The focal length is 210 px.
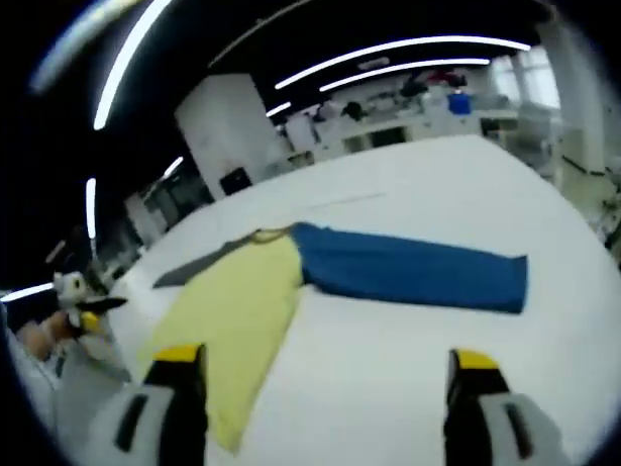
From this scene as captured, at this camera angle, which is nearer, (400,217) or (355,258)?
(355,258)

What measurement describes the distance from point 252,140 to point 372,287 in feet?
10.451

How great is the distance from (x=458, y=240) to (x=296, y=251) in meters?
0.282

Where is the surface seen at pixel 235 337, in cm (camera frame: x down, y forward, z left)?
(14.4, 26.0, 10.8)

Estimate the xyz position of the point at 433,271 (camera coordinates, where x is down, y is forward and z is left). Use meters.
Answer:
(0.045, 0.225, -0.151)

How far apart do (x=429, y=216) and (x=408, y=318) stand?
21.2 cm

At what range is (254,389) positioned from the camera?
178 millimetres

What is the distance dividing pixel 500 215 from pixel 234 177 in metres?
2.891

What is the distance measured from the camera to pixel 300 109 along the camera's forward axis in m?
5.195

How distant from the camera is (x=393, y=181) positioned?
527 millimetres

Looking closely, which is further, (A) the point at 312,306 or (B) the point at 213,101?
(B) the point at 213,101

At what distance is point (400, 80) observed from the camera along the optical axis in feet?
14.804

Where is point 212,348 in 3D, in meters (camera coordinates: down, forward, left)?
(0.165, 0.255, 0.148)

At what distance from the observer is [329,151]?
2.366m

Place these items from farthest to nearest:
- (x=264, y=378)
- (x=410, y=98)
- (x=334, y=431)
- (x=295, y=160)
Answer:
(x=410, y=98)
(x=295, y=160)
(x=264, y=378)
(x=334, y=431)

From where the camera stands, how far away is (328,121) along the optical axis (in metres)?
2.267

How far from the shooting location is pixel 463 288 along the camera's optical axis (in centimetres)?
18.4

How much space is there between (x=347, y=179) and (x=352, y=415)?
0.662 meters

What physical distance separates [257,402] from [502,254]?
0.342m

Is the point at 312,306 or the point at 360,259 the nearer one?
the point at 312,306

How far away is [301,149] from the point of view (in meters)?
2.524

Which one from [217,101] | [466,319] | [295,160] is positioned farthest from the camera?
[295,160]

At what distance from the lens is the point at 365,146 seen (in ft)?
9.572
